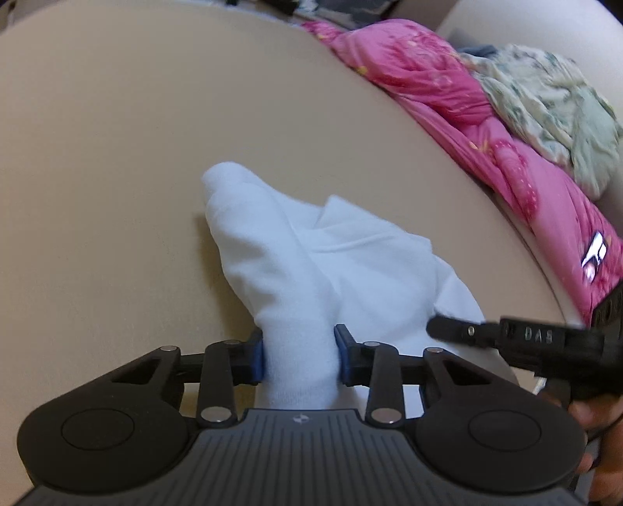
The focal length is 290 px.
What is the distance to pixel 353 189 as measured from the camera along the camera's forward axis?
1.219 ft

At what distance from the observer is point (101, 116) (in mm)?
245

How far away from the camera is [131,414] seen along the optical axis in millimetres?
54

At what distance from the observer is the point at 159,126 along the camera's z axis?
27.6cm

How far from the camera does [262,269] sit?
15.4 cm

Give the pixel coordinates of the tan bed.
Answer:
[117, 156]

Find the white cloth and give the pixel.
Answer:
[343, 265]

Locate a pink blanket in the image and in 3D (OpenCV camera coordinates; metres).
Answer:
[448, 90], at (0.496, -0.567, 0.771)

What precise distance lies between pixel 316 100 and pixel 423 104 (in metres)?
0.53

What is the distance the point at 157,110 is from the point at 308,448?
0.37 meters

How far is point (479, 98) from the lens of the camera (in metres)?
0.77

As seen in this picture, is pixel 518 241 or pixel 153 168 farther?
pixel 518 241

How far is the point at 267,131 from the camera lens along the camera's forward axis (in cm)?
36.1

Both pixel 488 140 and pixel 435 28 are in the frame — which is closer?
pixel 488 140

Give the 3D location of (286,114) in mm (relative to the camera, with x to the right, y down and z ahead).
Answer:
(-23, -223, 416)

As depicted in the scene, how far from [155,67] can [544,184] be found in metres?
1.01

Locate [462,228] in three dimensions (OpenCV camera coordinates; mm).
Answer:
(301, -56, 485)

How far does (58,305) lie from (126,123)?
0.709 feet

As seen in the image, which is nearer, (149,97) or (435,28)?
(149,97)

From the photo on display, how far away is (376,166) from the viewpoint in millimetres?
447
